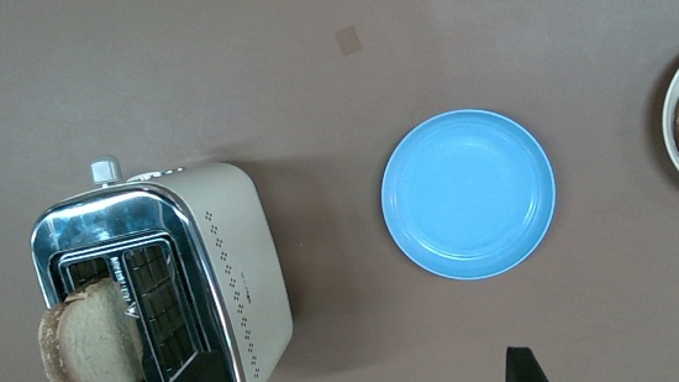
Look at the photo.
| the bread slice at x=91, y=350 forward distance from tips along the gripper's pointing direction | 8.8 in |
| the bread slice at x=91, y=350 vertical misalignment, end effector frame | 4.0 in down |
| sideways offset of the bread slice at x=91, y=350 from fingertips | 9.6 in to the left |
